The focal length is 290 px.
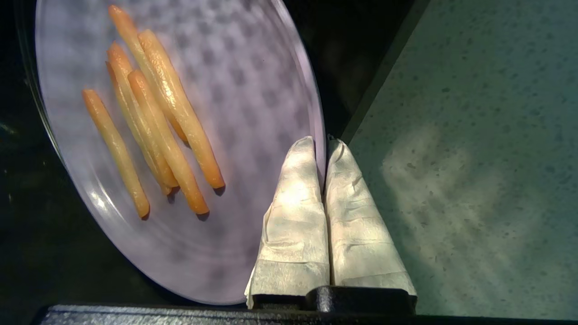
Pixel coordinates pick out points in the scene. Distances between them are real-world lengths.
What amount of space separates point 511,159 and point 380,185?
7.4cm

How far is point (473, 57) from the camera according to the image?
0.520 feet

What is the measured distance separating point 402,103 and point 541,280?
0.438 ft

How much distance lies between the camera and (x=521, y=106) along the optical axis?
154 mm

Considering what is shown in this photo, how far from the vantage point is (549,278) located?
0.557ft

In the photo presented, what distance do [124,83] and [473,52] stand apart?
0.672 feet

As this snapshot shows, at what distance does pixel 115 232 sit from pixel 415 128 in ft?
0.696

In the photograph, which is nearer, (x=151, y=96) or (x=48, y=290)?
(x=151, y=96)

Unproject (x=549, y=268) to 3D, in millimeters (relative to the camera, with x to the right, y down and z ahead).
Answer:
(151, 62, 168)

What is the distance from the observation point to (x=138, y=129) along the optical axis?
0.593 ft

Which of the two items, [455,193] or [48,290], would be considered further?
[48,290]

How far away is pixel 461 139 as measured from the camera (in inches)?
6.74

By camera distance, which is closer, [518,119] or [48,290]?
[518,119]

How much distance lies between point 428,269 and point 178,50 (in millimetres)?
211

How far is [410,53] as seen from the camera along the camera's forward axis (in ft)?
0.561

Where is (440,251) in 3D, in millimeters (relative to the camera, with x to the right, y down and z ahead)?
(99, 59, 192)

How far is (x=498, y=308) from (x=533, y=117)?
122mm

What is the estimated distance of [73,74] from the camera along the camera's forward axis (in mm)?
194

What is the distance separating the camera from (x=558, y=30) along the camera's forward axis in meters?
0.141

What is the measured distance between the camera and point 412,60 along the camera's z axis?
172 millimetres

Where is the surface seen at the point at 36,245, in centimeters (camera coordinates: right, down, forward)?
(-23.7, 7.7, 27.0)
